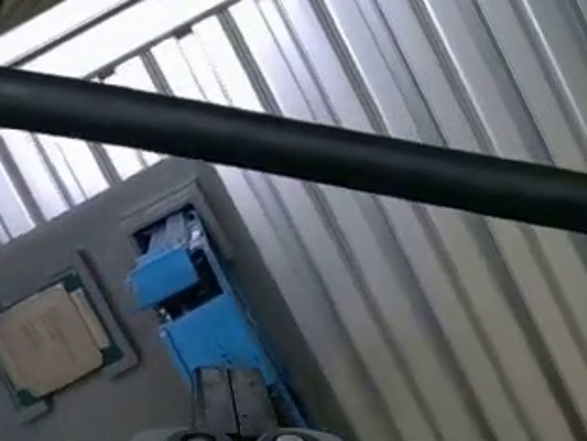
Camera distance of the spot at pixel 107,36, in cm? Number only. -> 32.7
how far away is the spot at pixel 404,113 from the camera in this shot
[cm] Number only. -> 34.9
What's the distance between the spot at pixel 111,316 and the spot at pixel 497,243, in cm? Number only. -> 18.2
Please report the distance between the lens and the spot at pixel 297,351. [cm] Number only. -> 35.3
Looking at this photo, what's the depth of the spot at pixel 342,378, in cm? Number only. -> 35.9
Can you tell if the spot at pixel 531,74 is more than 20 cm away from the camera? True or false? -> true
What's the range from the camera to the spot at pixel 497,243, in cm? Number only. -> 36.2
